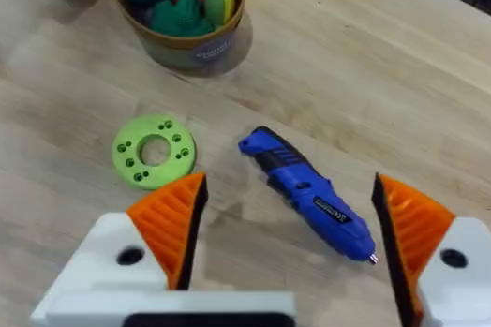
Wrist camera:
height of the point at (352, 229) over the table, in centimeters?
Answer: 4.5
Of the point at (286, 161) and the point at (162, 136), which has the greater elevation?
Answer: point at (286, 161)
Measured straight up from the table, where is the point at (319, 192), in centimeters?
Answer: 4.2
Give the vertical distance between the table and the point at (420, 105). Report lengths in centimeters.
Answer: 0.0
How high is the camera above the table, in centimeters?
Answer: 43.0
